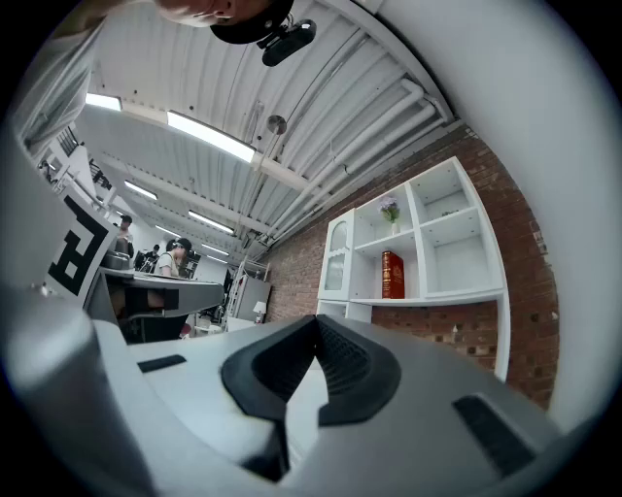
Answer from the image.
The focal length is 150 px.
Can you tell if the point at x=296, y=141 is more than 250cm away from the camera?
no

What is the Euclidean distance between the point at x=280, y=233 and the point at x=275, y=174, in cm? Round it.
140cm

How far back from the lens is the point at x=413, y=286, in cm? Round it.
72cm

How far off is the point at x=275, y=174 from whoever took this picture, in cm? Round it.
186cm

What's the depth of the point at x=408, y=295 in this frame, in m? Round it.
0.72m

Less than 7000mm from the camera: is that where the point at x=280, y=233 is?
yes

